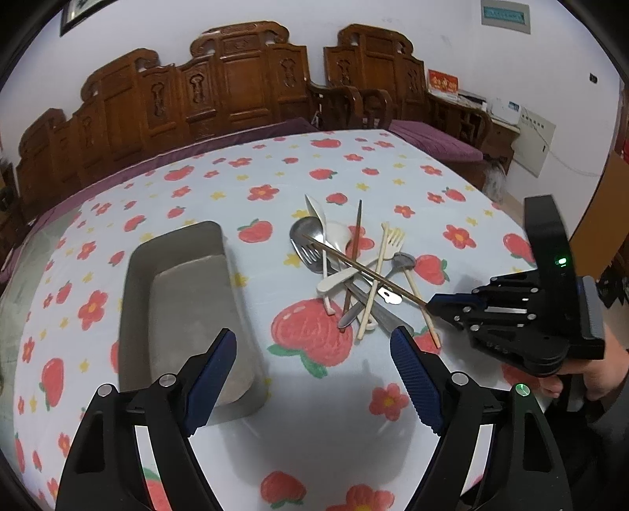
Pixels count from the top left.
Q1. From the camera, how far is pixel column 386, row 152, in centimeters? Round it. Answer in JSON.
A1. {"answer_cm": 54}

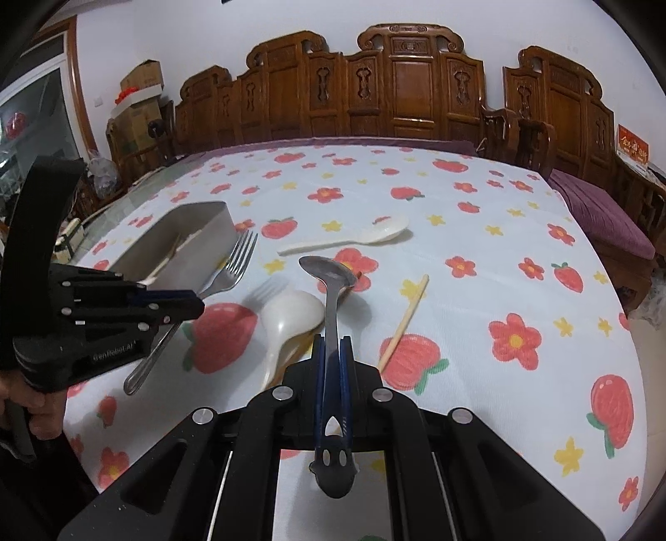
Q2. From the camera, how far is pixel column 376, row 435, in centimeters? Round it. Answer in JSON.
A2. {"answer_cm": 7}

